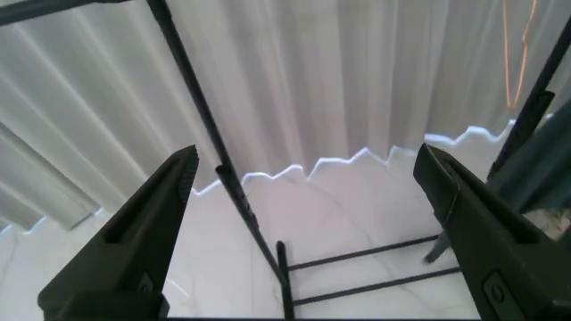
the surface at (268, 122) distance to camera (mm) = 1355
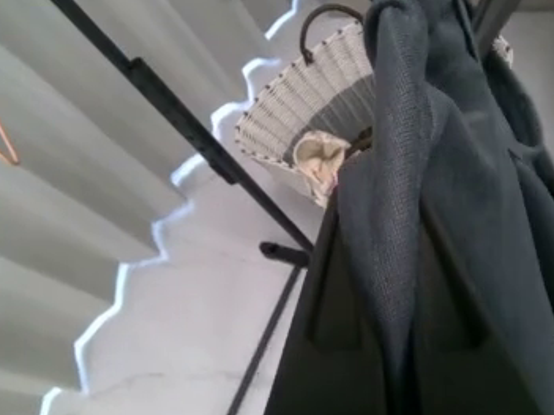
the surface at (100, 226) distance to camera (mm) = 1427
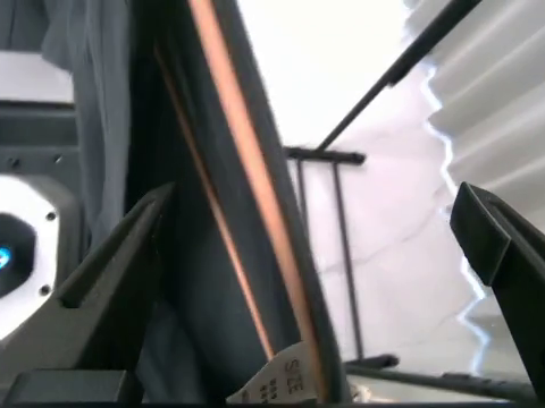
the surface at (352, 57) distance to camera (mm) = 1560
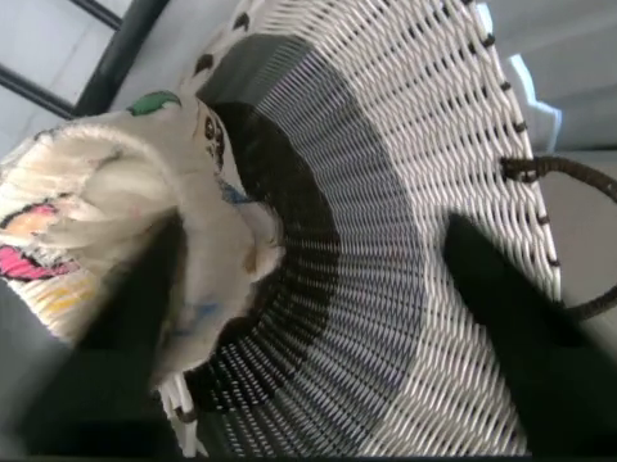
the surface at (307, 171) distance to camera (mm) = 557
